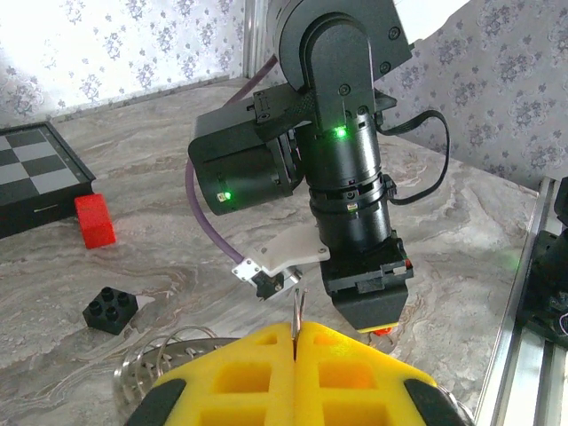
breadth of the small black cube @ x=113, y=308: 3.5 centimetres
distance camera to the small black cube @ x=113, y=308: 30.2 centimetres
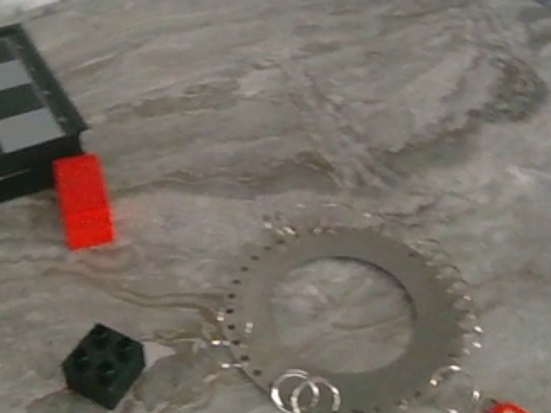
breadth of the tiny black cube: 3.4 centimetres
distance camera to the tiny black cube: 33.6 centimetres
